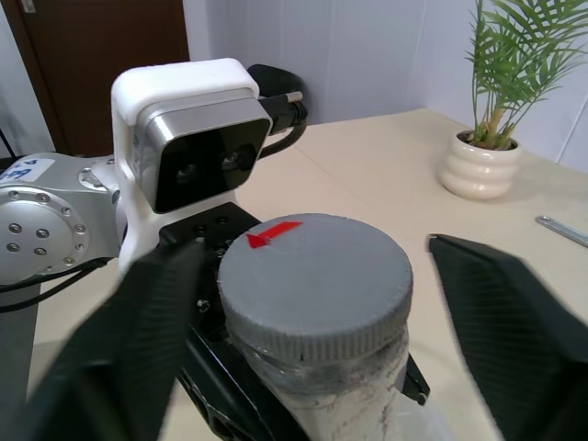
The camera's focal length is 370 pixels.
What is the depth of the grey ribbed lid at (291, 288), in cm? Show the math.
Actual size ≈ 4.3 cm
Endpoints: (220, 288), (412, 288)
Size in pixels = 412 - 220 = 192 px
Depth = focal length × actual size / size in pixels = 370 × 4.3 / 192 = 8.3 cm
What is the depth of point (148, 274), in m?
0.074
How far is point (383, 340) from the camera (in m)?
0.075
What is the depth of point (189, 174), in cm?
12.2
